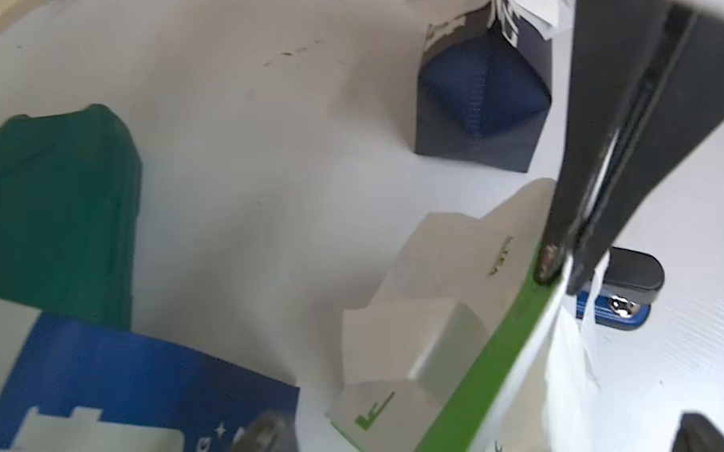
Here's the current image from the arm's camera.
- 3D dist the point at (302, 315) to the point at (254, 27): 11 inches.
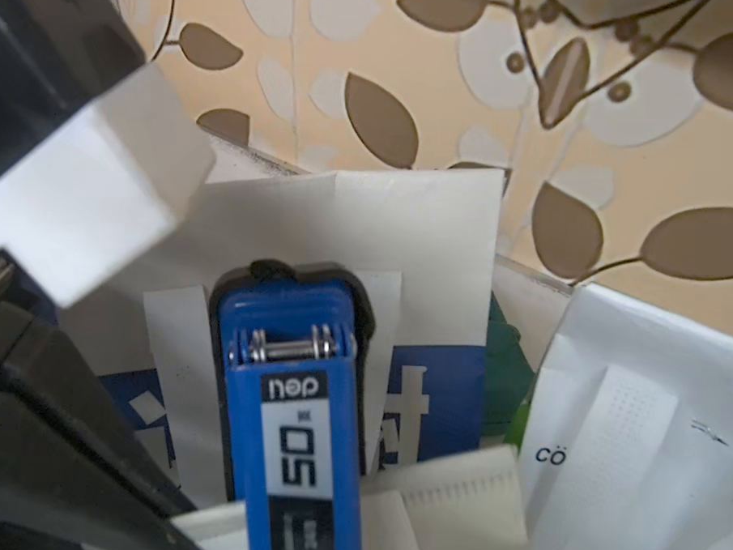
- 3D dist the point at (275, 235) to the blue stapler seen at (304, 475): 7 inches.
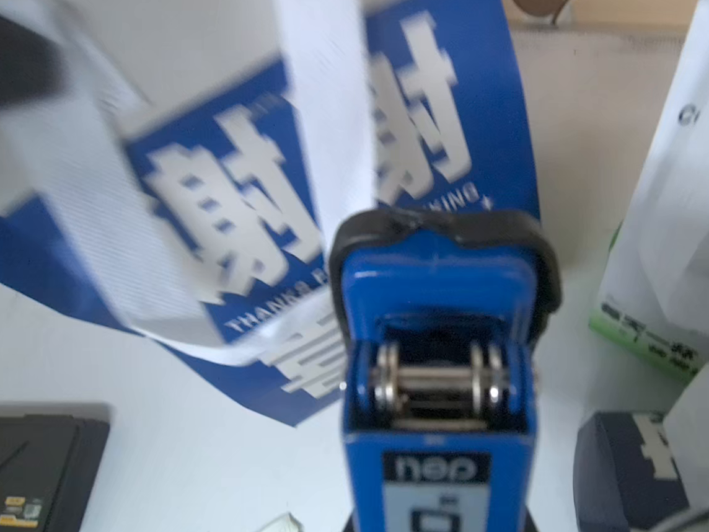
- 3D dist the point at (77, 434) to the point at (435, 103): 16 inches.
